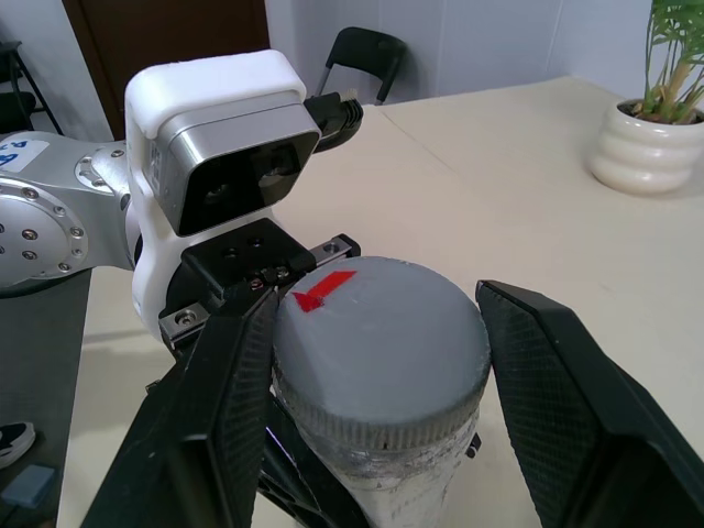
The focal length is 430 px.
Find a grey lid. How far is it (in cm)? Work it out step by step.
Location: (382, 367)
Endpoints: (276, 353), (488, 353)
Span in the image = 488 - 276 = 212 px
True span ≈ 4.4 cm
Distance from the camera = focal length · true span / span in the image = 430 · 4.4 / 212 = 8.9 cm
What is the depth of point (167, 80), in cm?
10.2
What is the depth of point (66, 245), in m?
0.194
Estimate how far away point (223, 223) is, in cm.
13.9
